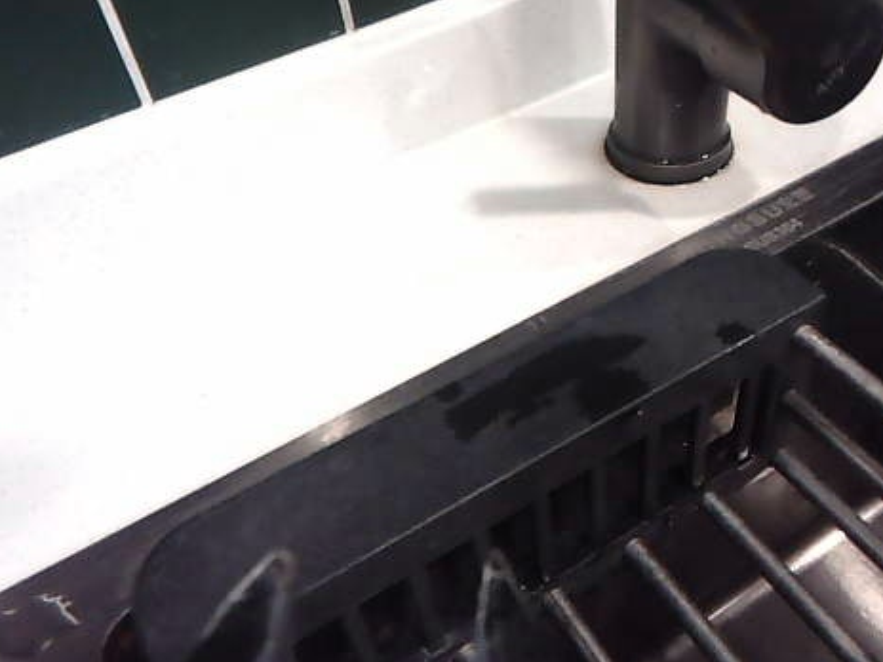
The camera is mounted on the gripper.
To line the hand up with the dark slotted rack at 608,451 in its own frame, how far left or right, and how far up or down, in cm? right: 4.7, then down: 9.3
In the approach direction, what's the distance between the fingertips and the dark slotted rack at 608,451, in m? 0.124
